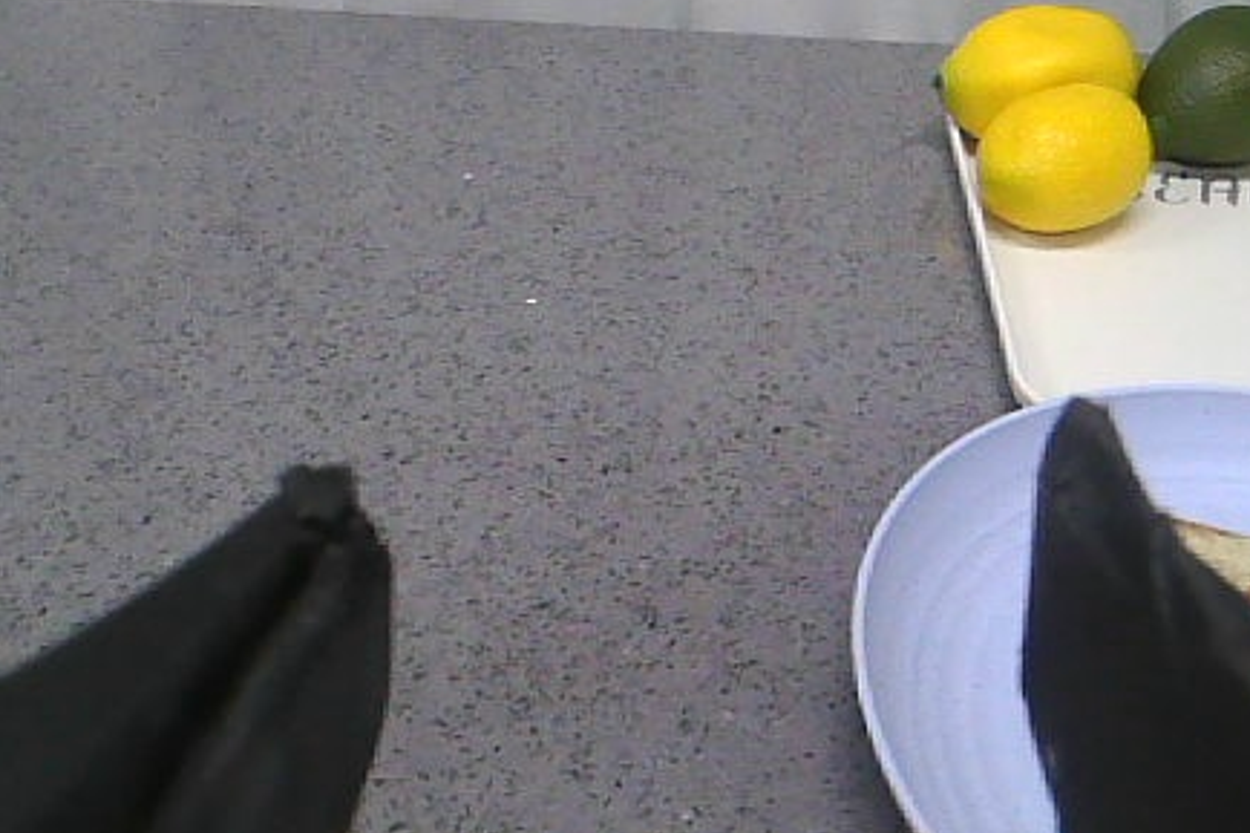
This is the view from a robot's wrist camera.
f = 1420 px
The lemon seen at x=1064, y=157 would fall on which page of a book spread, left or right, if the image is printed mirrored?

Left

Of the two sideways gaps around the lime seen at x=1231, y=85, is the gap to the left border the smaller one?

No

